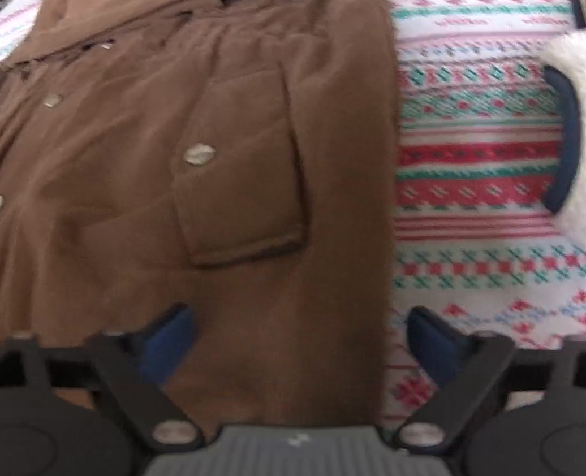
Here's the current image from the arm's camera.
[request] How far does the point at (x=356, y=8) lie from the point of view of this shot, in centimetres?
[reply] 25.2 cm or so.
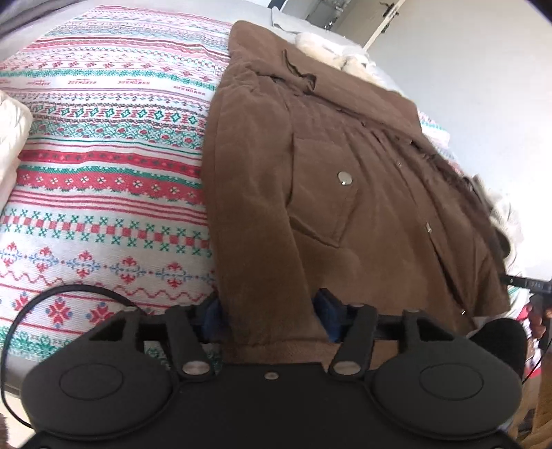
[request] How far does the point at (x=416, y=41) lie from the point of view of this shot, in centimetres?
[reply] 132.4 cm or so.
